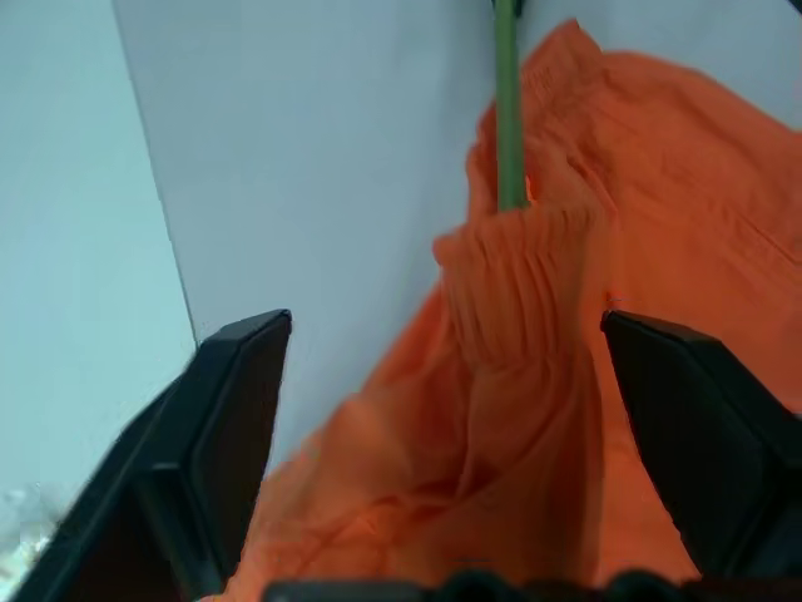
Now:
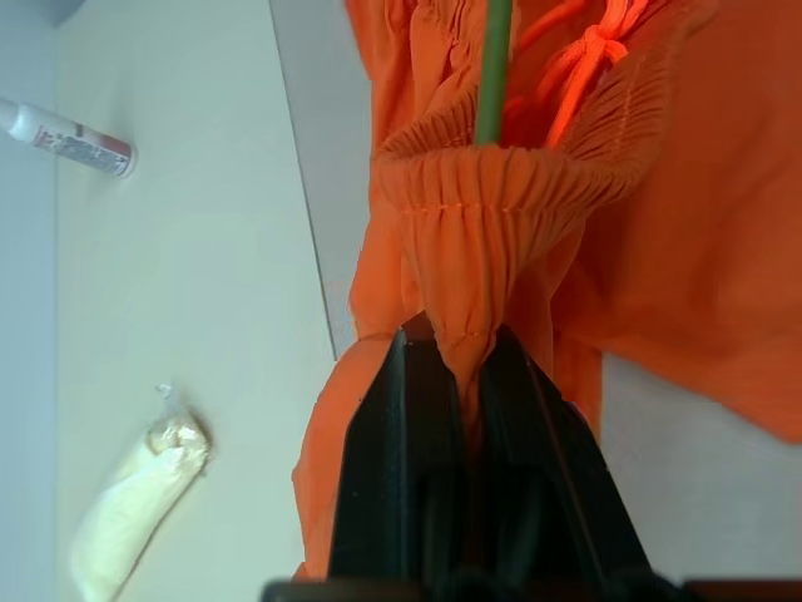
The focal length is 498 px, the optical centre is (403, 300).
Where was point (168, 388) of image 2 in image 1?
[21, 495]
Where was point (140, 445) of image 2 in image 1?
out of view
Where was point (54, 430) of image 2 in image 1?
out of view
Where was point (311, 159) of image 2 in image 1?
[182, 226]
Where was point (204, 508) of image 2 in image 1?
out of view
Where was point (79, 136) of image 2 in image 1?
out of view
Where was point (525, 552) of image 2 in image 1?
on the gripper
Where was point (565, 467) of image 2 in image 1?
on the gripper
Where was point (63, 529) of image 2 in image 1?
out of view
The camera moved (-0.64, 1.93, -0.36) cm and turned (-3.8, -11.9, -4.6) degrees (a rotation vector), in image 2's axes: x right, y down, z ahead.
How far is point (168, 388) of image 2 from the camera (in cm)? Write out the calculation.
Match in image 1: (21, 495)
Lens distortion: too large to triangulate
Depth by eye ≈ 40.6 cm
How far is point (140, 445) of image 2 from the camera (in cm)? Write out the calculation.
Match in image 1: out of view, so can't triangulate
Depth by eye ≈ 36.9 cm
